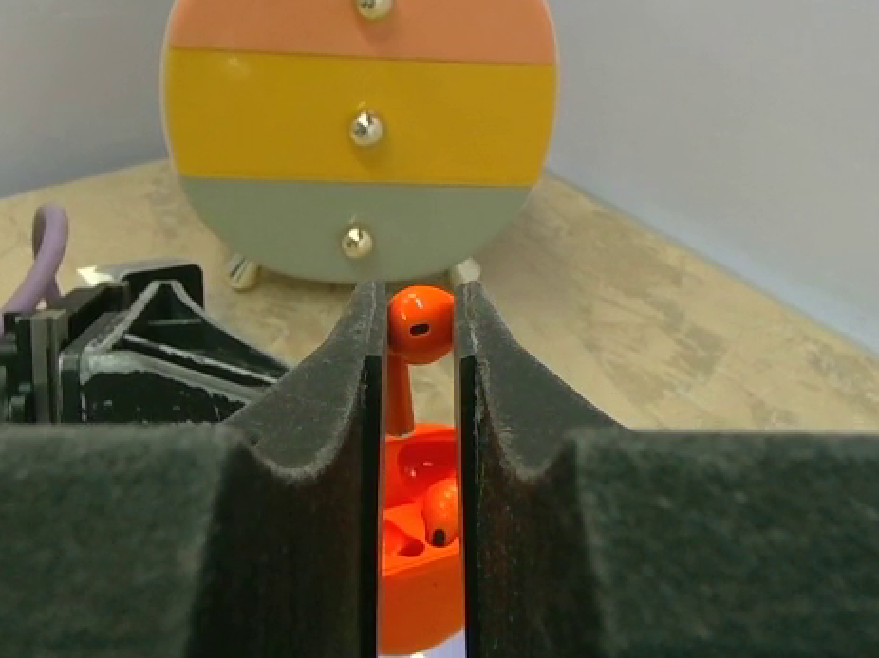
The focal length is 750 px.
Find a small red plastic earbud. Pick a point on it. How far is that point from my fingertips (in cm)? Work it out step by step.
Where the fingertips would meet: at (422, 299), depth ≈ 15.0 cm
Small red plastic earbud: at (443, 493), depth ≈ 18.5 cm
Forward = object depth - fingertip depth = 18.5 - 15.0 = 3.5 cm
Right of the fingertips ≈ 0.5 cm
Down from the fingertips ≈ 5.2 cm
Straight-line distance = √(forward² + right² + down²) = √(3.5² + 0.5² + 5.2²) = 6.3 cm
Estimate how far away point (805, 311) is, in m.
0.562
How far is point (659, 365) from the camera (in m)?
0.484
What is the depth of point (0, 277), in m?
0.498
